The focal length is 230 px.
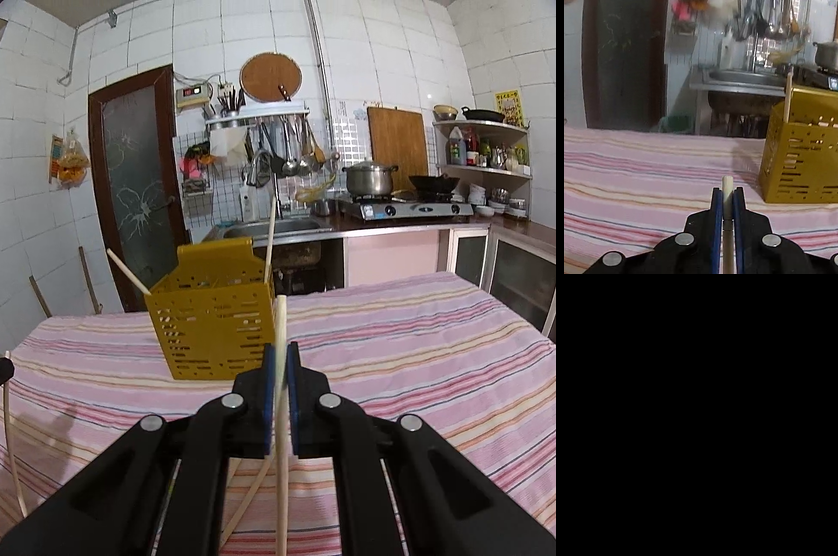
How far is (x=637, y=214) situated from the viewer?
28.9 centimetres

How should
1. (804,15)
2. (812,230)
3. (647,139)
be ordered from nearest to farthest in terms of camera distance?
(812,230) → (647,139) → (804,15)

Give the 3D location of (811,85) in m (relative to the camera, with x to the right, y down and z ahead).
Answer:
(0.678, -0.326, 1.295)

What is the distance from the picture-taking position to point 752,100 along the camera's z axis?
1.129 meters

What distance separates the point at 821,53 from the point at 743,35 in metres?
0.497

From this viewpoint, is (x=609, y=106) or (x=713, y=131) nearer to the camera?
(x=713, y=131)

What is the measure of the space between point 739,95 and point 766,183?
32.81 inches

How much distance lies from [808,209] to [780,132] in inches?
5.12

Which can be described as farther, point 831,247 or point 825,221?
point 825,221

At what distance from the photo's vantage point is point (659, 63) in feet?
5.070

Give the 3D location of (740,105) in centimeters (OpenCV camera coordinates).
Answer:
(19.9, -15.8, 114.6)

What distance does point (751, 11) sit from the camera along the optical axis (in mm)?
1272

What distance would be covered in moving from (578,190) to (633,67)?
1.404 meters

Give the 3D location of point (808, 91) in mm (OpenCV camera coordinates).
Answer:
(169, -74, 334)

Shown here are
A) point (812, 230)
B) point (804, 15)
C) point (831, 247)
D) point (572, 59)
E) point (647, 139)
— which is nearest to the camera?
point (831, 247)

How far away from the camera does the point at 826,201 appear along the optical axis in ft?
1.061

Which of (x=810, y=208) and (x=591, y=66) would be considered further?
(x=591, y=66)

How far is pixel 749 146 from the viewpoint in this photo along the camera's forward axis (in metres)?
0.481

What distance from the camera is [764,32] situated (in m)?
1.314

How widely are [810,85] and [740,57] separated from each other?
0.495 metres

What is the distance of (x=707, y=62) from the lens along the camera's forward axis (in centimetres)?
152.7

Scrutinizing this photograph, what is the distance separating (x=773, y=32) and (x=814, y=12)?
1.385ft

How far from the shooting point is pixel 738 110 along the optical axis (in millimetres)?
1164
